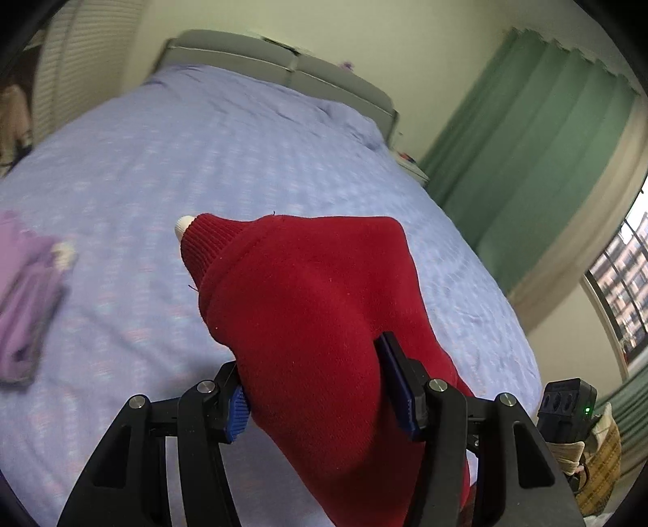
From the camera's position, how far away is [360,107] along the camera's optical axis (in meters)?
1.50

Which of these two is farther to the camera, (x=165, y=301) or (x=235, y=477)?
(x=165, y=301)

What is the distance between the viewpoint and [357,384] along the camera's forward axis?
0.08 meters

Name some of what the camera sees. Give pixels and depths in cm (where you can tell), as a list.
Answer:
- pale purple folded cloth [28,300]
- ribbed cuff [203,239]: 10.0 cm
- grey padded headboard [284,65]: 121.4 cm
- lilac floral bedsheet [170,162]: 41.9 cm
- window [620,292]

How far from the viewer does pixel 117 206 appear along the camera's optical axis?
295 mm

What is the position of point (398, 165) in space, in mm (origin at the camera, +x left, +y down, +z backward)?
(-452, -622, -1267)

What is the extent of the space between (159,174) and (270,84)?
3.957ft

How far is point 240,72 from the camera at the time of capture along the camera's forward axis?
3.657ft

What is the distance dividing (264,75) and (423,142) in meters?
1.60

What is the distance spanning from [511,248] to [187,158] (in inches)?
70.55

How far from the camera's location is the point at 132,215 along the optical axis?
30.2cm

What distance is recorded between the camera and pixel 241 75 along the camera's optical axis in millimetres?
1079

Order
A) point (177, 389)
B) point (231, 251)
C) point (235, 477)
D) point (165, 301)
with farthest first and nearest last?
1. point (165, 301)
2. point (177, 389)
3. point (235, 477)
4. point (231, 251)

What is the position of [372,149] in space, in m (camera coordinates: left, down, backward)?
(-0.303, -0.704, -1.246)

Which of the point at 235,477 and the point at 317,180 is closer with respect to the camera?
the point at 235,477

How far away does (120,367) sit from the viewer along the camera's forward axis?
19.0 cm

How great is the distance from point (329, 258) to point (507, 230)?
178.7 cm

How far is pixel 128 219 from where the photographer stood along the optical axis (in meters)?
0.29
